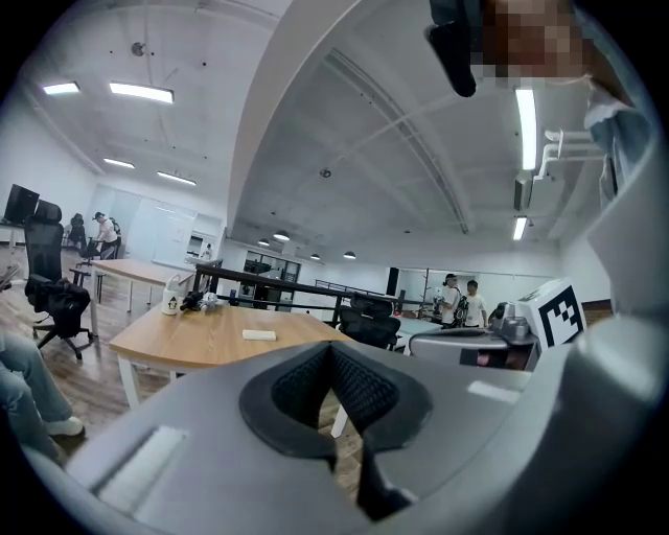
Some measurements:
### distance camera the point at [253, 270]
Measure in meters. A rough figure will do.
5.89 m.

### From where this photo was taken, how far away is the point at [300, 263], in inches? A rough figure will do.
251 in.

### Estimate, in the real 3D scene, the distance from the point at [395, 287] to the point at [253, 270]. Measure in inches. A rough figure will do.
223 in.

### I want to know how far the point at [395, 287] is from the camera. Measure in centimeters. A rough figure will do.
589 cm.

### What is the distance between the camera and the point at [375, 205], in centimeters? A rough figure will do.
429 cm.

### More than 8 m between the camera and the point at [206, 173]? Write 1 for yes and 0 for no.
0

